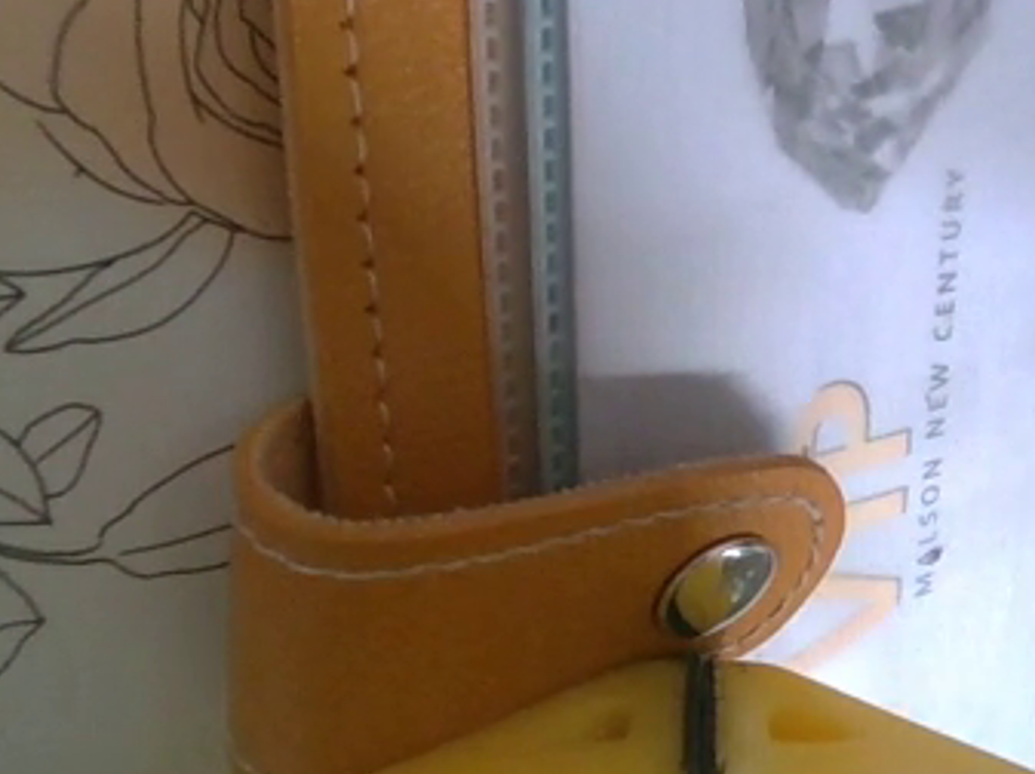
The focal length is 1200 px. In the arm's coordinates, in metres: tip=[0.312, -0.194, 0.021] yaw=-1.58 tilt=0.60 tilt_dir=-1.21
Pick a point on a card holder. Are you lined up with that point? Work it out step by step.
Card holder: pixel (394, 96)
Spot straight below the gripper: (641, 669)
Gap right in the picture ≈ -0.020 m
Gap up in the picture ≈ 0.050 m
Picture right, in the arm's axes = (cos(yaw), sin(yaw)) = (cos(-1.58), sin(-1.58)) = (-0.009, -1.000)
Picture up, in the arm's axes = (-sin(yaw), cos(yaw)) = (1.000, -0.009)
Move = gap right × picture right + gap up × picture up = -0.020 × (-0.009, -1.000) + 0.050 × (1.000, -0.009) = (0.050, 0.020) m
Goal = tip + move = (0.312, -0.194) + (0.050, 0.020) = (0.362, -0.174) m
Length of the move = √(0.050² + 0.020²) = 0.054 m
Lined up (within 0.02 m)? 0.054 ≥ 0.02, so no
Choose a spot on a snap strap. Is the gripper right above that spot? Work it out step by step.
Snap strap: pixel (511, 572)
Spot straight below the gripper: (641, 669)
Gap right in the picture ≈ -0.017 m
Gap up in the picture ≈ 0.020 m
Picture right, in the arm's axes = (cos(yaw), sin(yaw)) = (cos(-1.58), sin(-1.58)) = (-0.009, -1.000)
Picture up, in the arm's axes = (-sin(yaw), cos(yaw)) = (1.000, -0.009)
Move = gap right × picture right + gap up × picture up = -0.017 × (-0.009, -1.000) + 0.020 × (1.000, -0.009) = (0.020, 0.017) m
Goal = tip + move = (0.312, -0.194) + (0.020, 0.017) = (0.332, -0.177) m
Length of the move = √(0.020² + 0.017²) = 0.026 m
Lined up (within 0.02 m)? 0.026 ≥ 0.02, so no
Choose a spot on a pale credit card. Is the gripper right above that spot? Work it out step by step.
Pale credit card: pixel (879, 250)
Spot straight below the gripper: (641, 669)
Gap right in the picture ≈ 0.017 m
Gap up in the picture ≈ 0.036 m
Picture right, in the arm's axes = (cos(yaw), sin(yaw)) = (cos(-1.58), sin(-1.58)) = (-0.009, -1.000)
Picture up, in the arm's axes = (-sin(yaw), cos(yaw)) = (1.000, -0.009)
Move = gap right × picture right + gap up × picture up = 0.017 × (-0.009, -1.000) + 0.036 × (1.000, -0.009) = (0.036, -0.017) m
Goal = tip + move = (0.312, -0.194) + (0.036, -0.017) = (0.348, -0.211) m
Length of the move = √(0.036² + (-0.017)²) = 0.040 m
Lined up (within 0.02 m)? 0.040 ≥ 0.02, so no
